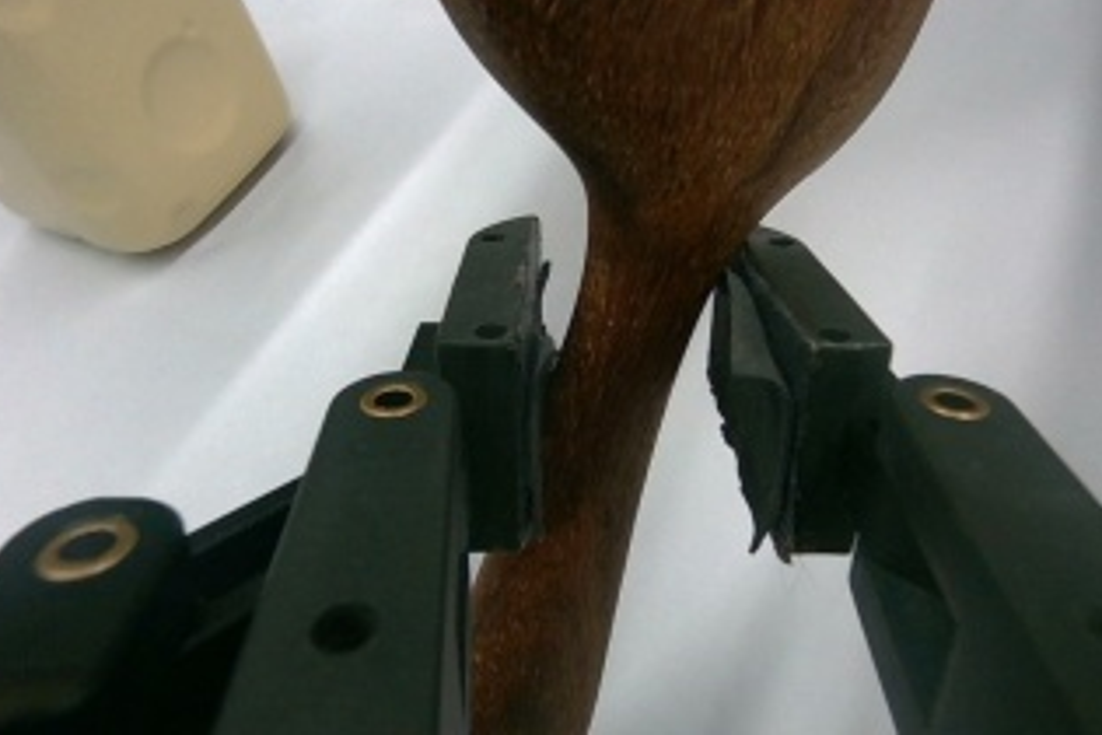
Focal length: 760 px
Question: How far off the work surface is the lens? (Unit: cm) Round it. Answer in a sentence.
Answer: It's 17 cm up.

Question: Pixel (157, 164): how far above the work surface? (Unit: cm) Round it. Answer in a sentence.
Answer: It's 3 cm up.

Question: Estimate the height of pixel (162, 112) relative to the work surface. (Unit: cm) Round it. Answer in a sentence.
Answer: It's 4 cm up.

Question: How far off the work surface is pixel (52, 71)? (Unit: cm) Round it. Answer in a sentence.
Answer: Its height is 7 cm.

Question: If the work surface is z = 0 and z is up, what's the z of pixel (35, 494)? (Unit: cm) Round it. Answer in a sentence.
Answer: Its height is 0 cm.

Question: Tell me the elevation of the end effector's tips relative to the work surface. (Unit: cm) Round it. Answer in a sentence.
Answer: The drop is 8 cm.

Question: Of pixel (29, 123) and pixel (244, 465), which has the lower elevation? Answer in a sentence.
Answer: Pixel (244, 465) is lower.

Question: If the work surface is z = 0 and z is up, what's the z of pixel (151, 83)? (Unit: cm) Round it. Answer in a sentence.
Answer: Its height is 5 cm.

